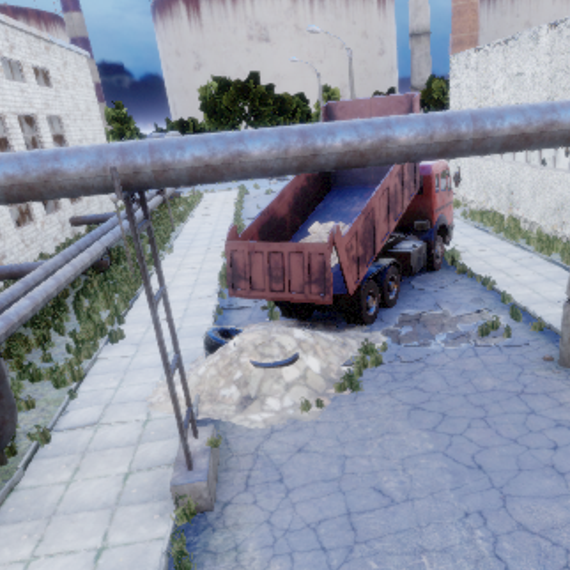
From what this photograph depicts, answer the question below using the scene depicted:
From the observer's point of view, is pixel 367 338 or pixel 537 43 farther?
pixel 537 43

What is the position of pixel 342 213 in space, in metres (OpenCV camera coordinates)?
(1.82, -2.08, 17.84)

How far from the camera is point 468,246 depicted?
23.6 metres

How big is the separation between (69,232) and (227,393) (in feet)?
89.3

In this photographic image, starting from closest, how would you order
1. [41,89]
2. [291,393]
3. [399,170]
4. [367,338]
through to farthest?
[291,393], [367,338], [399,170], [41,89]

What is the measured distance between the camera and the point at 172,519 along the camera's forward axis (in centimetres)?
829

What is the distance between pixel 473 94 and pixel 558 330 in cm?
2105

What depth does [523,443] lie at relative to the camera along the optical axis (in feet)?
30.3

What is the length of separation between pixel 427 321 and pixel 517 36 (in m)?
16.4

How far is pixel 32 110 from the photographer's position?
113ft

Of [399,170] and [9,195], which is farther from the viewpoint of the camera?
[399,170]

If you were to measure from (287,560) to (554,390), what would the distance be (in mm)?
6779

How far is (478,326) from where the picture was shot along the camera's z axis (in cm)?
1417

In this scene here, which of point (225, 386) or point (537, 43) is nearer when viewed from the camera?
point (225, 386)

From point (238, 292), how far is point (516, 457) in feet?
27.2

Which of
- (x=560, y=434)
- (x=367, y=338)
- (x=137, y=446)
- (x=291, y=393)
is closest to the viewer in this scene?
(x=560, y=434)

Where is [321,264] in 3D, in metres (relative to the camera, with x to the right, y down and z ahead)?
(0.89, -0.40, 13.52)

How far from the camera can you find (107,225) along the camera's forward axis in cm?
3211

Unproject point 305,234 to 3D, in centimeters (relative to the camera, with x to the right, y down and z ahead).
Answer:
(67, -139, 1741)

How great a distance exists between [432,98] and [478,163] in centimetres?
4371

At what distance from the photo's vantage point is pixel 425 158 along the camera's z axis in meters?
7.71

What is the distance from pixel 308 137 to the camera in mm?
7504

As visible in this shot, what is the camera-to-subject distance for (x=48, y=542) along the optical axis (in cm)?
841
